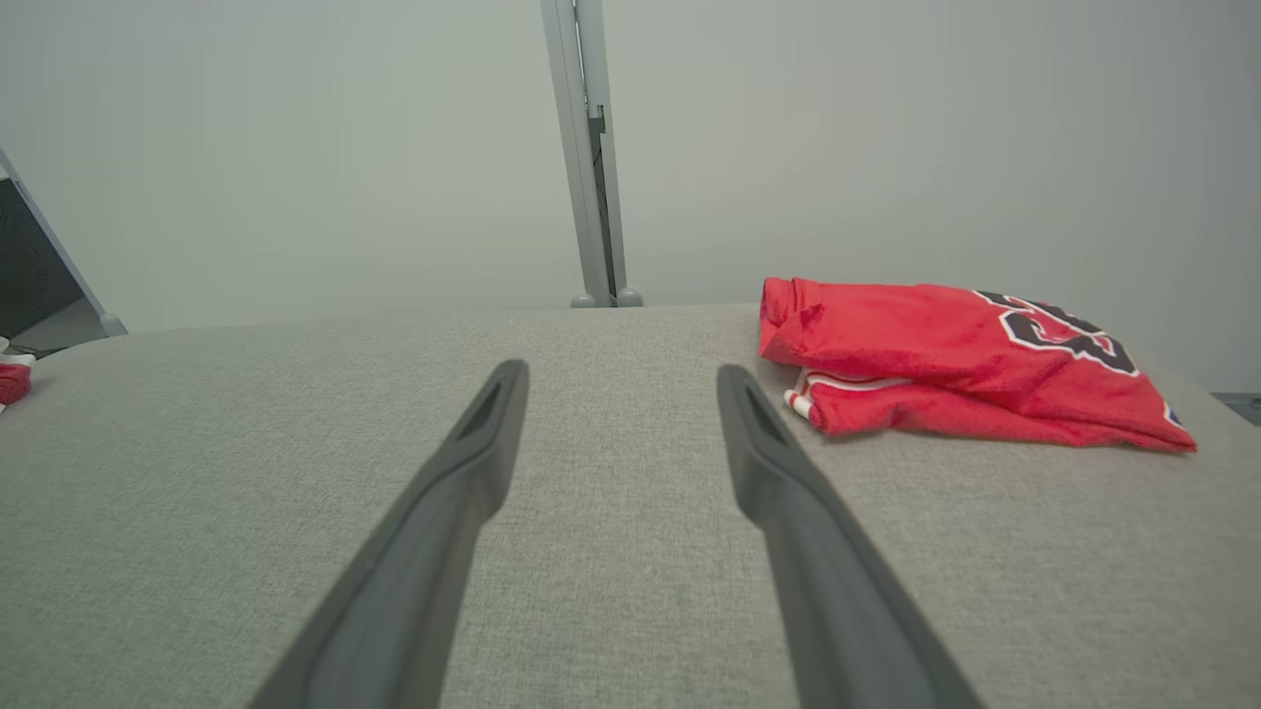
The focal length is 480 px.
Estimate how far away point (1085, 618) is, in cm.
16.8
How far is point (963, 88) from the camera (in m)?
0.536
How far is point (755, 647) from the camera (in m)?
0.172
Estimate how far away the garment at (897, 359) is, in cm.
26.6
